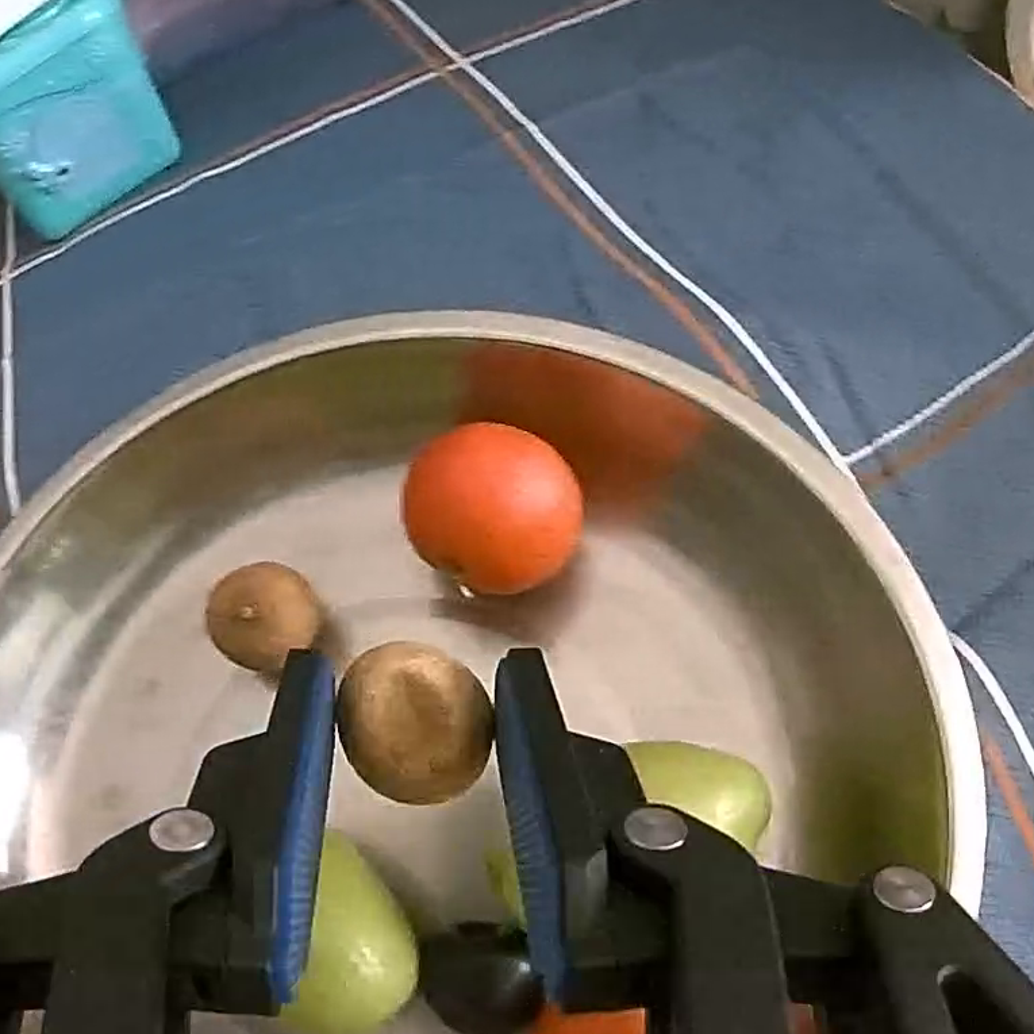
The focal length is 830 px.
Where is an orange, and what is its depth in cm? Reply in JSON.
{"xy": [487, 499], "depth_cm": 16.3}
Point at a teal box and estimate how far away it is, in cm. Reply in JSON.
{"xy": [58, 108], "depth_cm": 26.0}
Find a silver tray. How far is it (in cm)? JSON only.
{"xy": [734, 603], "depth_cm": 16.6}
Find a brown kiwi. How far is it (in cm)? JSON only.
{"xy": [411, 712], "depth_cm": 11.4}
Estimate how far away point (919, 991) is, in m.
0.051
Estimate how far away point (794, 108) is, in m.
0.247
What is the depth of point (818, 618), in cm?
15.0
